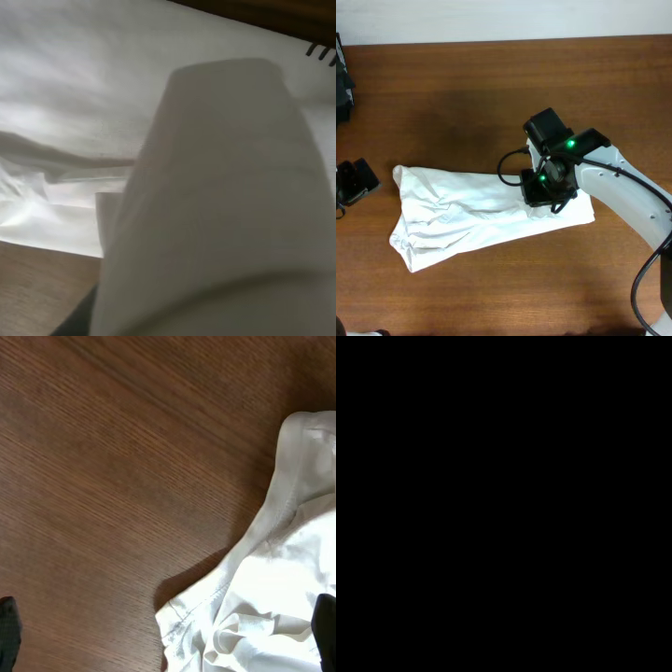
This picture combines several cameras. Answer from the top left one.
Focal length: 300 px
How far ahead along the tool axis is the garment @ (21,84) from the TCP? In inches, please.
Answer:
Around 4.1 inches.
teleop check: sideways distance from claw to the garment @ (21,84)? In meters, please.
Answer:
Left: 0.074 meters.
